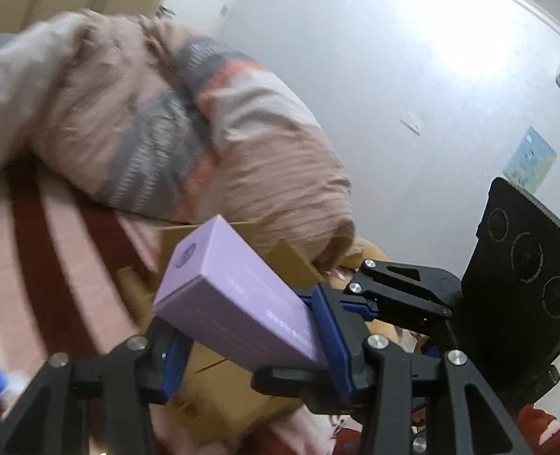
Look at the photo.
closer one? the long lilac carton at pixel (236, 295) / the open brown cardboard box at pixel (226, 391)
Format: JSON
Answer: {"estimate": "long lilac carton"}
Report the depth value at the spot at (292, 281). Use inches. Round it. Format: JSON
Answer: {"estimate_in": 13}
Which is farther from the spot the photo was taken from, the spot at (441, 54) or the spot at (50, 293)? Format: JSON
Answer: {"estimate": "spot at (441, 54)"}
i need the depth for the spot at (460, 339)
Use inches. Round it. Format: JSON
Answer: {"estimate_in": 5}
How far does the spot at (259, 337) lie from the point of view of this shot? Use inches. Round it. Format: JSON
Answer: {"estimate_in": 3}
